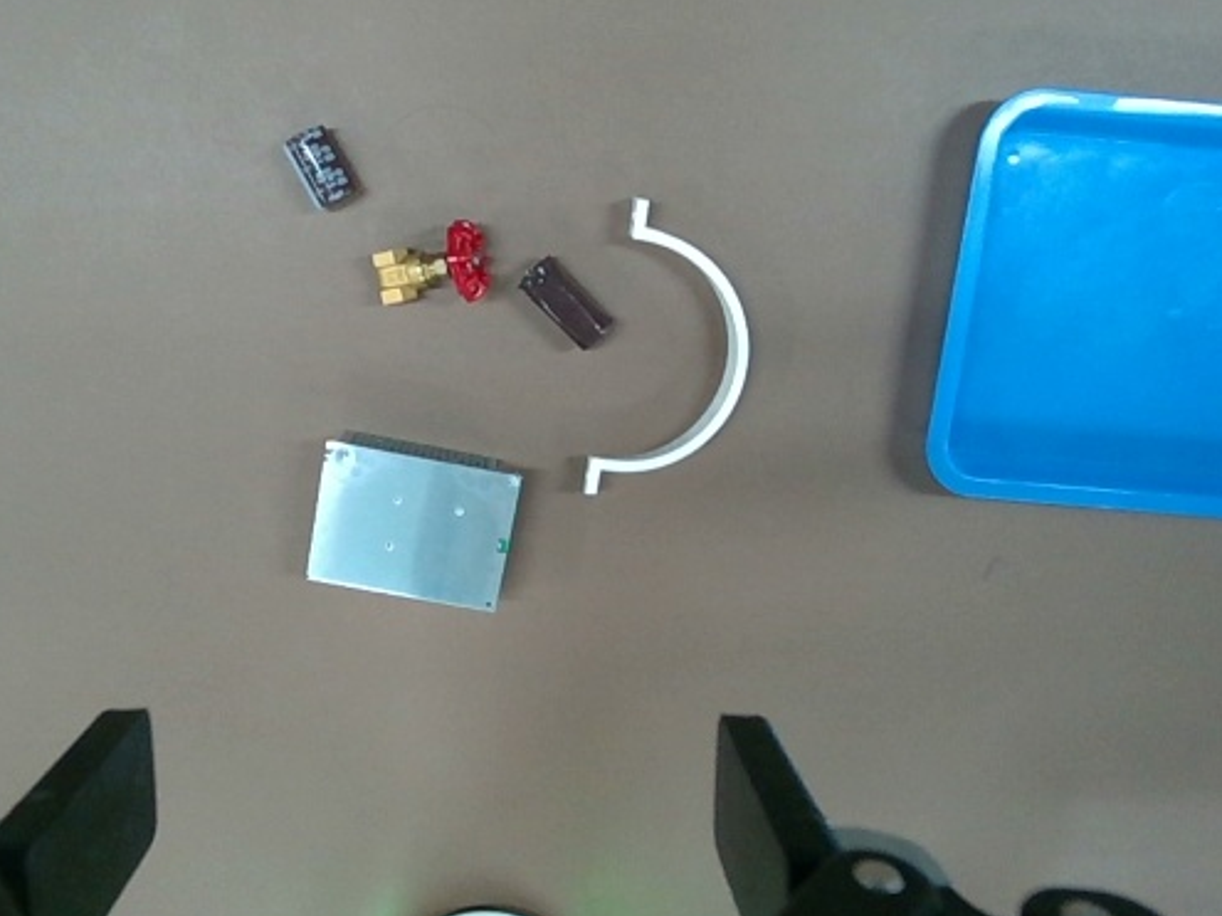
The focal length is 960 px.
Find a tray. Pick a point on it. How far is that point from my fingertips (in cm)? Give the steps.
Where the fingertips would meet: at (434, 767), depth ≈ 16.4 cm
Tray: at (1109, 351), depth ≈ 64.9 cm
Forward = object depth − fingertip depth = 64.9 − 16.4 = 48.5 cm
Right of the fingertips ≈ 43.1 cm
Down from the fingertips ≈ -9.9 cm
Distance = √(forward² + right² + down²) = √(48.5² + 43.1² + (-9.9)²) = 65.6 cm
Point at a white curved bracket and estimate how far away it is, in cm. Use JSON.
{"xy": [643, 233], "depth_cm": 61.1}
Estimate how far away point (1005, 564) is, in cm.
68.1
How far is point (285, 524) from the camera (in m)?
0.68
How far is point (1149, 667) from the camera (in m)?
0.70
